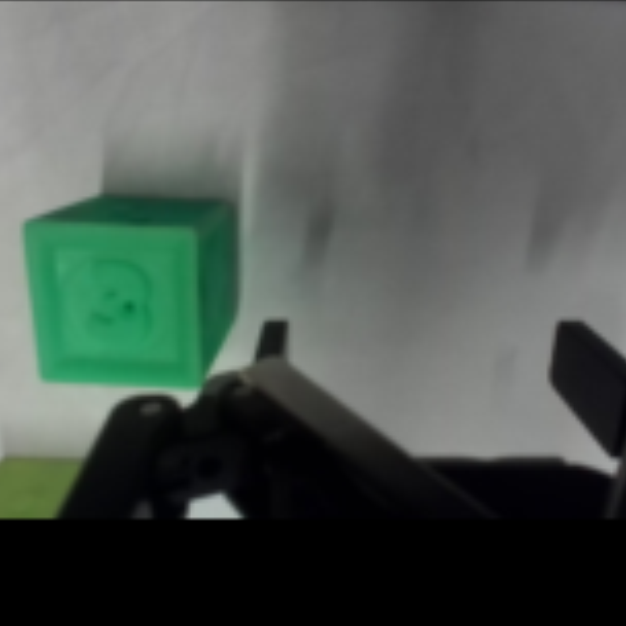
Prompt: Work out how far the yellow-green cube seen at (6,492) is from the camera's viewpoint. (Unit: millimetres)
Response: 228 millimetres

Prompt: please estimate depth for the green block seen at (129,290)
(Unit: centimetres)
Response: 16.3 centimetres

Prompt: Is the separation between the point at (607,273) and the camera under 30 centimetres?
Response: Yep

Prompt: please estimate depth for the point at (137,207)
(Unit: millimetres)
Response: 182 millimetres

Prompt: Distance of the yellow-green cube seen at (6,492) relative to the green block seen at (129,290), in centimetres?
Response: 13.0 centimetres

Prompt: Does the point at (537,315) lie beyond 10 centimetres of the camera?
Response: Yep

